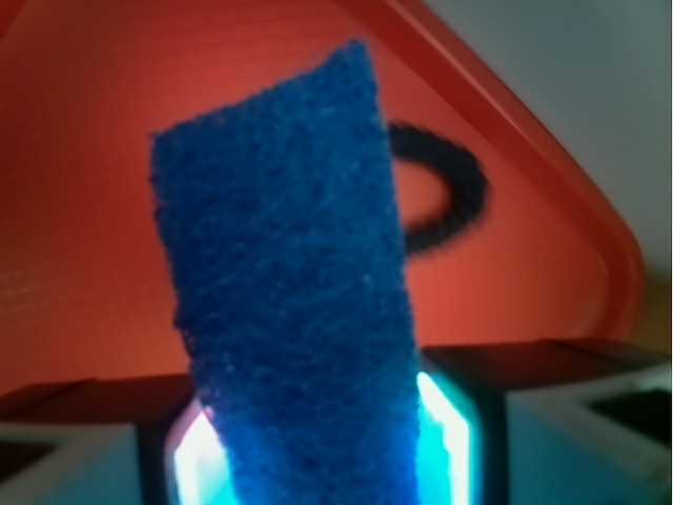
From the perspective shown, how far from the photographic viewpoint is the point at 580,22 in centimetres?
13.6

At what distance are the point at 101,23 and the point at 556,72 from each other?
20.1cm

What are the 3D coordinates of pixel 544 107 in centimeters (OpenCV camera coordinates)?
(11.0, -7.3, 16.2)

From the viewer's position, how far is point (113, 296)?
0.159m

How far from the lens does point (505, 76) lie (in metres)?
0.156

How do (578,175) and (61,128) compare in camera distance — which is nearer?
(61,128)

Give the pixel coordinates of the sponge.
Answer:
(289, 296)

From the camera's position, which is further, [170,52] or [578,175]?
[578,175]

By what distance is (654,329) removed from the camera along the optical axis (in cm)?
19.8

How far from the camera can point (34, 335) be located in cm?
15.5

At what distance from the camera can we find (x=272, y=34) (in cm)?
14.5

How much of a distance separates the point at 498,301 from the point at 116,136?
0.218 m

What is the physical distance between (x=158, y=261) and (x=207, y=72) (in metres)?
0.086

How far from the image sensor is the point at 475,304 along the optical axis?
0.201 m

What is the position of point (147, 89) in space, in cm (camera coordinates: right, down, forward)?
(-7.3, -7.1, 14.1)

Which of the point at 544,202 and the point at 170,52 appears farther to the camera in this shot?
the point at 544,202

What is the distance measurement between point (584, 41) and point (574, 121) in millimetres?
38

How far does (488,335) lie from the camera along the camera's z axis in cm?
20.8
